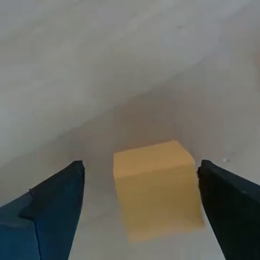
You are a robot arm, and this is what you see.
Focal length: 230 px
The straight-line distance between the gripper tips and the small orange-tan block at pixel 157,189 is 1.9 cm.
